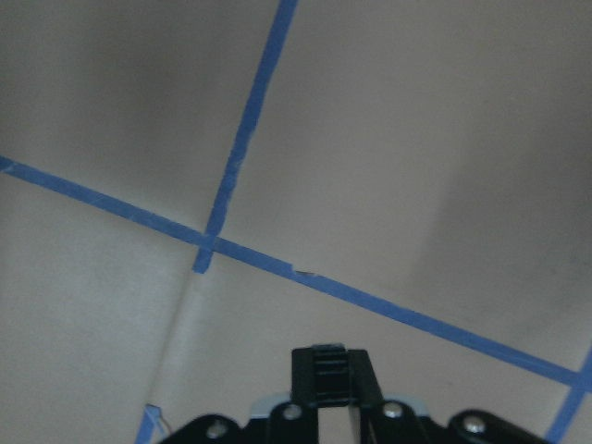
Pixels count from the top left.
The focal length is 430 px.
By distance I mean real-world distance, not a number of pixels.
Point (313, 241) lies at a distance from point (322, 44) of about 109 millimetres.
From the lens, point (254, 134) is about 244 millimetres away.
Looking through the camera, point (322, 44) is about 233 millimetres away.
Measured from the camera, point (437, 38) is 227 millimetres away.
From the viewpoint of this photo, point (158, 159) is 252 millimetres away.
